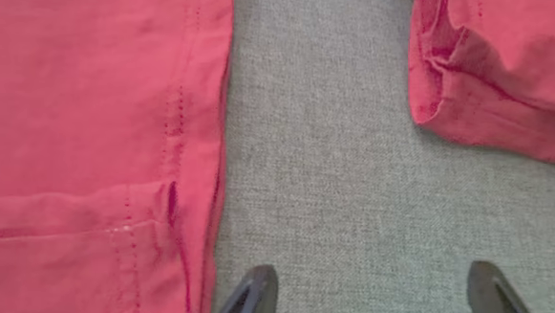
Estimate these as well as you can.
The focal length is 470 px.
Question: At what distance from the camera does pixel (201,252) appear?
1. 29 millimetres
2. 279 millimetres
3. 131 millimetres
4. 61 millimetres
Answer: 3

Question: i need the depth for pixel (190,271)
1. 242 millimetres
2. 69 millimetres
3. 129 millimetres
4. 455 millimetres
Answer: 3

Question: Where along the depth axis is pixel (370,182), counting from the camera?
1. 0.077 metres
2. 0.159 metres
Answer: 2

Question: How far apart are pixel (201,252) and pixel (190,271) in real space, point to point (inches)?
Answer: 0.2 inches

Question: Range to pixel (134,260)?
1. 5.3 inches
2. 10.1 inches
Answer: 1

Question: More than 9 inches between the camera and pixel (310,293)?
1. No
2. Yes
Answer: 1

